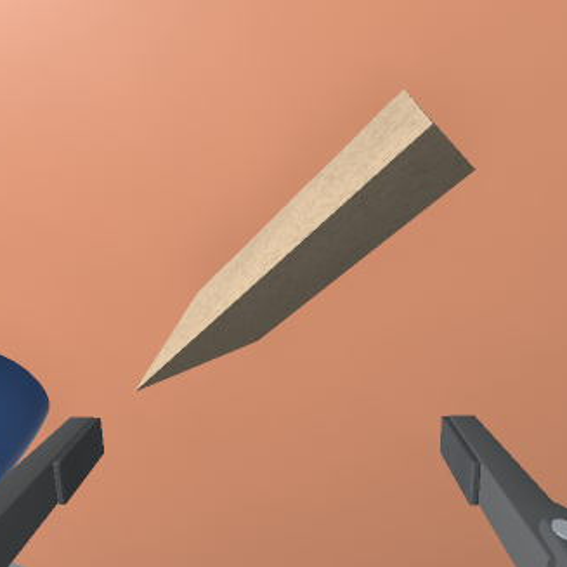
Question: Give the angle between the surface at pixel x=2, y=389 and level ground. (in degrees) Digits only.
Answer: 83

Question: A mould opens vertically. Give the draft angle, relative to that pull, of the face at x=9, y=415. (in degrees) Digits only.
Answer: 4

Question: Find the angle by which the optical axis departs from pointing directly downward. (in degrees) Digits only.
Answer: 34

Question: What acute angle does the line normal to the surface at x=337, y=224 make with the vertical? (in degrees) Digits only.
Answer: 57

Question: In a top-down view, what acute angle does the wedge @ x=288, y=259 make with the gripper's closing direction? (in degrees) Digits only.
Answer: 46

